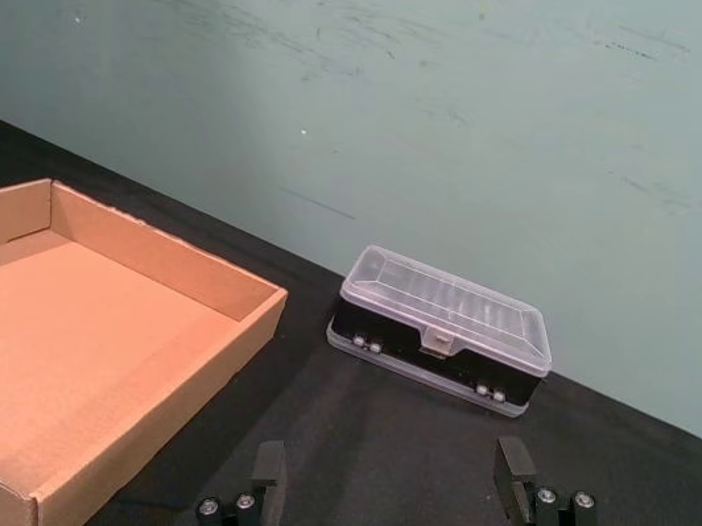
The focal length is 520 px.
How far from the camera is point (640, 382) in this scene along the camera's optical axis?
27.25 inches

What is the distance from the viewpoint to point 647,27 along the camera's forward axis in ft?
1.845

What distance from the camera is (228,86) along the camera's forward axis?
75.3cm

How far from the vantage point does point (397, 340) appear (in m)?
0.365

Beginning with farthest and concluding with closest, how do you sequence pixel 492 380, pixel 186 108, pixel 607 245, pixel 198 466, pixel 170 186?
pixel 170 186 > pixel 186 108 > pixel 607 245 > pixel 492 380 > pixel 198 466

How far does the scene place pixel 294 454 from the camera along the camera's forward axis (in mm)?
280

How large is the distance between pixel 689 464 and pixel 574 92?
0.412 meters

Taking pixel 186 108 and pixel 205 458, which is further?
pixel 186 108

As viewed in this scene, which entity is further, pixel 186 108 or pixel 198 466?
pixel 186 108

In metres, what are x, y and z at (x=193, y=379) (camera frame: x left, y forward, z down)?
(0.078, 0.254, 0.057)

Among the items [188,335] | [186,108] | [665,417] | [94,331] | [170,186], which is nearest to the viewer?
[94,331]

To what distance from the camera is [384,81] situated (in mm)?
677

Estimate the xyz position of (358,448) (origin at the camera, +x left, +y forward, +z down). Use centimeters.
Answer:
(-0.4, 29.8, 10.8)

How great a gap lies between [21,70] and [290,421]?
876mm

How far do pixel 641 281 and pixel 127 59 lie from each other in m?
0.794

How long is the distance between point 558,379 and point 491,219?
288mm

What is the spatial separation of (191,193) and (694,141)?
689 mm

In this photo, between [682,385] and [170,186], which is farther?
[170,186]

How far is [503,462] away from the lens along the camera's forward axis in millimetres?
150

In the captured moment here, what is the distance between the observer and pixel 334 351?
37.5 centimetres

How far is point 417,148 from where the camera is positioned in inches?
27.18

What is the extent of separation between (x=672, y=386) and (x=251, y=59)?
72.2 cm

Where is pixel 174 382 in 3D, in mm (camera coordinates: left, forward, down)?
(83, 241, 56)
